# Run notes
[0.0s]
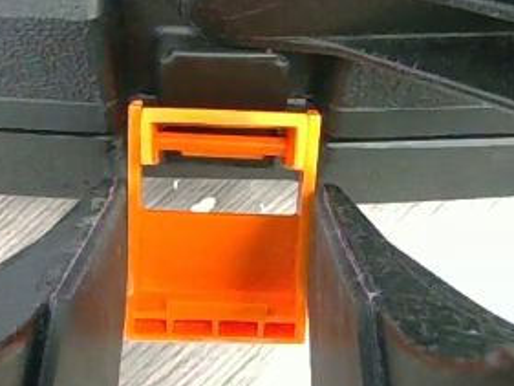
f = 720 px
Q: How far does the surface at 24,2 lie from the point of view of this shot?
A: 12.0 cm
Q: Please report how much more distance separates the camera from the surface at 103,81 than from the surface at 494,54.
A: 2.3 cm
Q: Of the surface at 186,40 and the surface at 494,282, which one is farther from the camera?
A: the surface at 494,282
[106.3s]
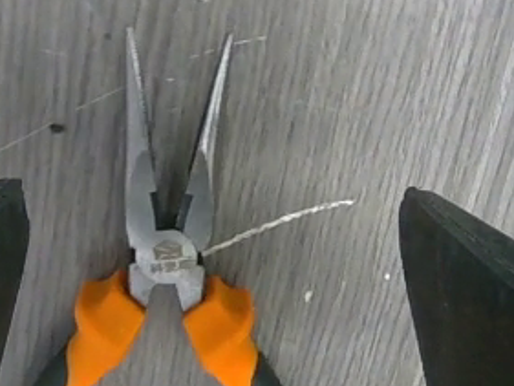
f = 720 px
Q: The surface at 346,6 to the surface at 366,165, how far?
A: 4.4 cm
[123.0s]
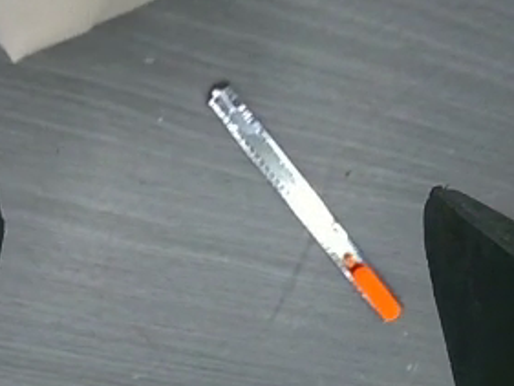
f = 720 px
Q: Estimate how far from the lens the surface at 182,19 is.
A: 24.9 cm
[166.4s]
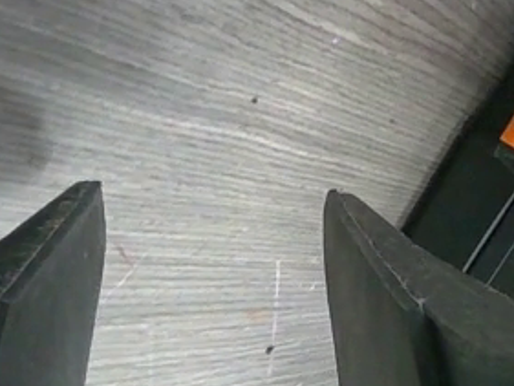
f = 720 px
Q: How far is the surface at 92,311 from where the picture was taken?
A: 13.4 cm
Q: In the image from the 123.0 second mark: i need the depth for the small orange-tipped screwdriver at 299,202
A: 28.4 cm
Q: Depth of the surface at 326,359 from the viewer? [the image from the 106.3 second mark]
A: 21.8 cm
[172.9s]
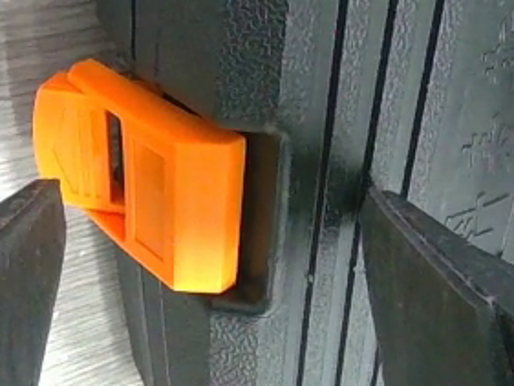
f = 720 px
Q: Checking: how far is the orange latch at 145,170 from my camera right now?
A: 14.1 cm
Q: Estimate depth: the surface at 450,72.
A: 14.5 cm
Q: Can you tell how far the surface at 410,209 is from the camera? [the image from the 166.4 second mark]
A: 30.0 cm
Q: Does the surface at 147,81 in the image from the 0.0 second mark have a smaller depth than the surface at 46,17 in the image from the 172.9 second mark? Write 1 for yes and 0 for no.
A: 1
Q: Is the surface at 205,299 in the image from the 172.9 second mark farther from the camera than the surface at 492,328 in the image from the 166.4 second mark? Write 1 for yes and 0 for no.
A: 1
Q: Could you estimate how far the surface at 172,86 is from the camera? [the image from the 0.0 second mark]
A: 13.0 cm
